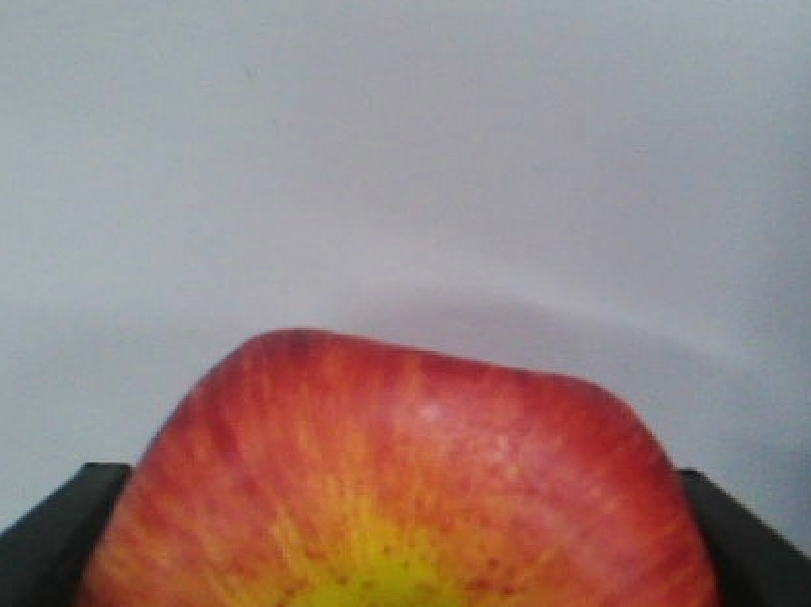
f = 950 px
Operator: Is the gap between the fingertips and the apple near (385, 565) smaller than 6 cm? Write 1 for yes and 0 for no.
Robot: 1
